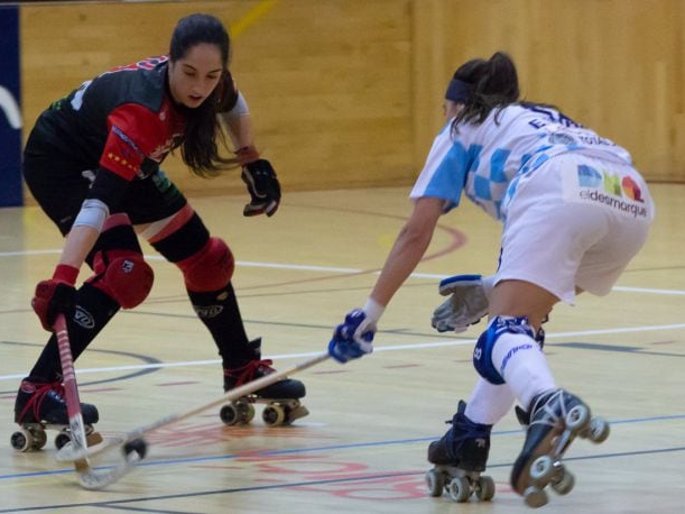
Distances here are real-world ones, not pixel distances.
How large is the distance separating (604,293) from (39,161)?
2.48 metres

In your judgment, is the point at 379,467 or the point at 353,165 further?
the point at 353,165

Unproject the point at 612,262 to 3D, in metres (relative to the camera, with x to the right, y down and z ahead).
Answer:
(0.76, 0.01, 9.93)

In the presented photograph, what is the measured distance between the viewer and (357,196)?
2855 cm

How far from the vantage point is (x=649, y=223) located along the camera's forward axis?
392 inches

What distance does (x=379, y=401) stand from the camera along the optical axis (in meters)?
12.9

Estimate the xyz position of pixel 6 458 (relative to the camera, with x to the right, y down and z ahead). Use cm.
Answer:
(-107, 64, 1118)

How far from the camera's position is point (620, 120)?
29759mm

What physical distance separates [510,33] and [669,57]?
154cm

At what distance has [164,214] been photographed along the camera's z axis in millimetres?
12011

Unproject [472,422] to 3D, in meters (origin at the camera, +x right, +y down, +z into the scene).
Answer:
(0.36, 0.46, 9.81)

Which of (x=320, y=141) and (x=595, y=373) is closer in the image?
(x=595, y=373)

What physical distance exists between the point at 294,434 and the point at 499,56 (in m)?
2.17

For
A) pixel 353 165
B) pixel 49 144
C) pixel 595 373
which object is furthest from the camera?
pixel 353 165

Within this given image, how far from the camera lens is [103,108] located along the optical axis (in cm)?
1150

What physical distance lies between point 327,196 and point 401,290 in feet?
32.1

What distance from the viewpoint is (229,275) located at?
40.5 feet

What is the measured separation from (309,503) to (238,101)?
249 centimetres

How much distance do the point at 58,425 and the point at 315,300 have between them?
23.6ft

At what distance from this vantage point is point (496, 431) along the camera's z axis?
11.7 metres

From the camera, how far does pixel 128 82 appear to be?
1124 centimetres

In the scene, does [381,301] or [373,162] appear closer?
[381,301]

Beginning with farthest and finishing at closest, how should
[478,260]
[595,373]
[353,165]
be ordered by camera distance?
[353,165]
[478,260]
[595,373]
